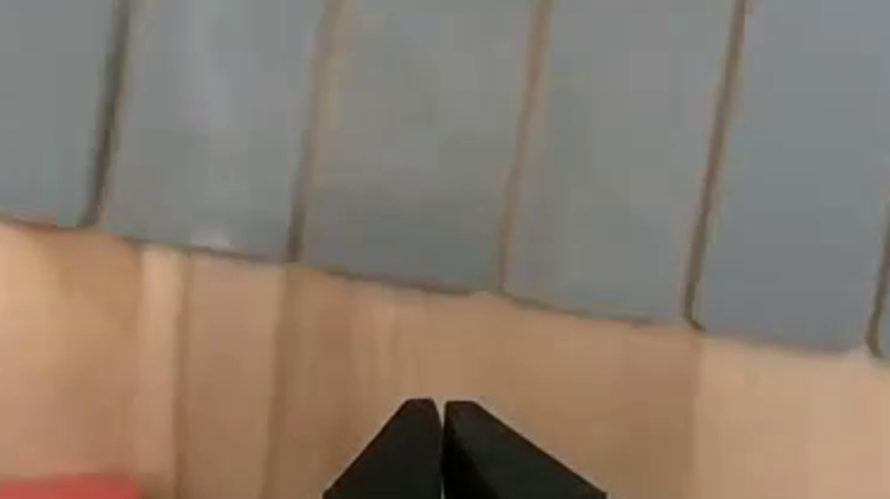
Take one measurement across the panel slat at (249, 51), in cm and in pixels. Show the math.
True size ≈ 3.0 cm
Endpoints: (131, 33), (313, 61)
Apparent size = sqrt((313 - 131)^2 + (61 - 33)^2) = 184 px
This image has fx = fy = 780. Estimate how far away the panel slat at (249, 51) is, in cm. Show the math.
Distance from the camera = focal length * true size / apparent size = 780 * 3.0 / 184 = 12.7 cm
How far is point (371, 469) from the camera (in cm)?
8.1
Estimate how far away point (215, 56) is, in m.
0.12
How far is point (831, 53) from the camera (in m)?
0.13
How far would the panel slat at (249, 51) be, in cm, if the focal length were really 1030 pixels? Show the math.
Distance from the camera = focal length * true size / apparent size = 1030 * 3.0 / 184 = 16.8 cm
